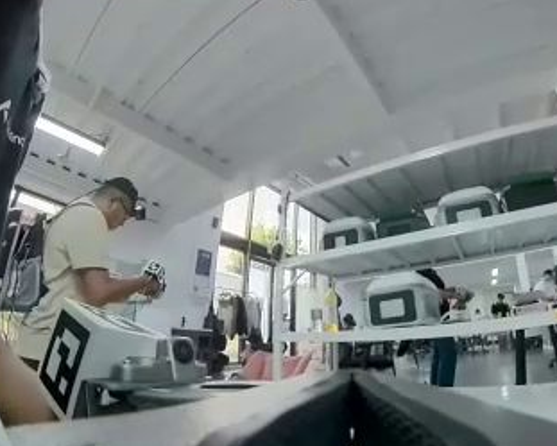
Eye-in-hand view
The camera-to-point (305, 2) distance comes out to 1.2 m.
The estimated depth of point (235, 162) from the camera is 2.8 m.
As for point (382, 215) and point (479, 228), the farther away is point (382, 215).
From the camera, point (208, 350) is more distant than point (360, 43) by 2.4 m.
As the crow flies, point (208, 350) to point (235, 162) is 2.8 m.
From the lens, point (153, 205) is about 3.9 m away.
